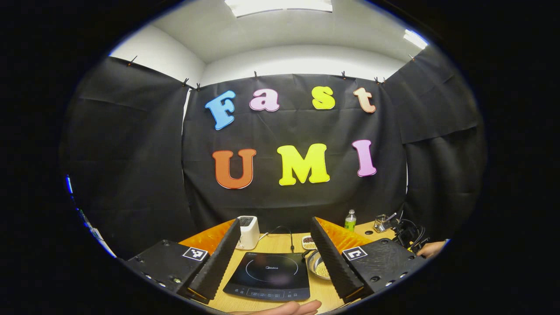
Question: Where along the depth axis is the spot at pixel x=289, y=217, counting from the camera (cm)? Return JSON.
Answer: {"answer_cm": 85.0}

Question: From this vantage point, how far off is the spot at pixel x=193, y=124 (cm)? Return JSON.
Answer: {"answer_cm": 92.3}

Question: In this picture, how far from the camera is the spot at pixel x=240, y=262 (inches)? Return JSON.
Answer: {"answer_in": 16.3}

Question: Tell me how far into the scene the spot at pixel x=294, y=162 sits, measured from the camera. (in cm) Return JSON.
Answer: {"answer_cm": 90.4}

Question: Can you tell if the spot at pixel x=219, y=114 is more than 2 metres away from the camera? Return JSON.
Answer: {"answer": false}

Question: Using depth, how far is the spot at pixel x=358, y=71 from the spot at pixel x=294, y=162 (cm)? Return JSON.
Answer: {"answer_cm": 132.7}

